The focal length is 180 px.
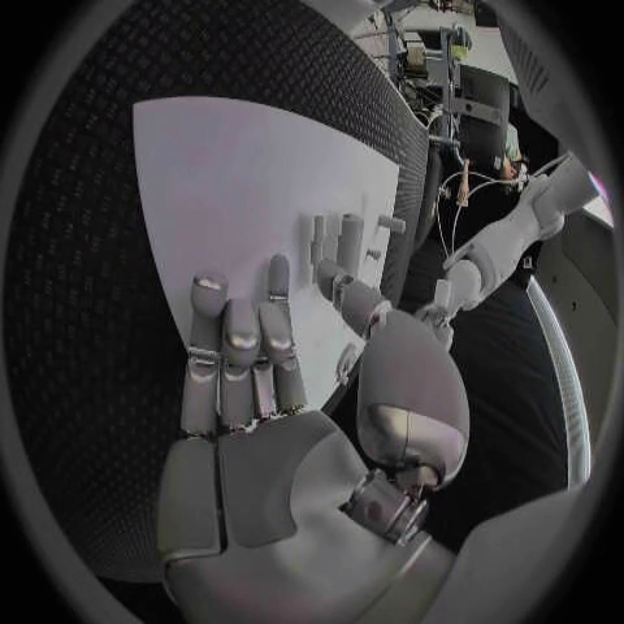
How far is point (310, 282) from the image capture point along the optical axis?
18.4 cm

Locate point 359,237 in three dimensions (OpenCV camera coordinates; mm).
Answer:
(52, -58, 162)

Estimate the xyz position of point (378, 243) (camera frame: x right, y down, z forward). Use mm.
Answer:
(133, -100, 300)

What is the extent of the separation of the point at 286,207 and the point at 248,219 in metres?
0.035

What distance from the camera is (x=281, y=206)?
12.6cm

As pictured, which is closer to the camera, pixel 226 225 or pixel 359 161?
pixel 226 225

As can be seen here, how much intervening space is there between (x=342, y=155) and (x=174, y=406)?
241mm

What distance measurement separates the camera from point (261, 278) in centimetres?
13.6

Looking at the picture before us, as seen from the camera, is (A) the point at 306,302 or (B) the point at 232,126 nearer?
(B) the point at 232,126

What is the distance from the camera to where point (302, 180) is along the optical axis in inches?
5.19

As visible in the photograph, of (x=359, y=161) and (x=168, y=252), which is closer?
(x=168, y=252)

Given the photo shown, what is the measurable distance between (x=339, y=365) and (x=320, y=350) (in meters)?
0.096

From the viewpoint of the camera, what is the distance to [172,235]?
76 mm

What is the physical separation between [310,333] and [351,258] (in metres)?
0.091

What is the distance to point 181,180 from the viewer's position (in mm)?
70

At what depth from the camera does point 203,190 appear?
0.266ft

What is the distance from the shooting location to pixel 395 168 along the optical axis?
272mm

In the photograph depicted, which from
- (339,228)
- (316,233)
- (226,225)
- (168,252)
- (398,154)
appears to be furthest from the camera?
(398,154)

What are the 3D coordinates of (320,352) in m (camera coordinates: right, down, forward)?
(0.020, 0.050, 0.261)

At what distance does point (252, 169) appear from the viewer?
0.099 meters

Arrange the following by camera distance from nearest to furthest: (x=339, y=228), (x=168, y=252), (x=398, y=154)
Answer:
(x=168, y=252), (x=339, y=228), (x=398, y=154)

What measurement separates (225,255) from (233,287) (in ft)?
0.067

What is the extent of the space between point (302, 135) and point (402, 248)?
47.1cm
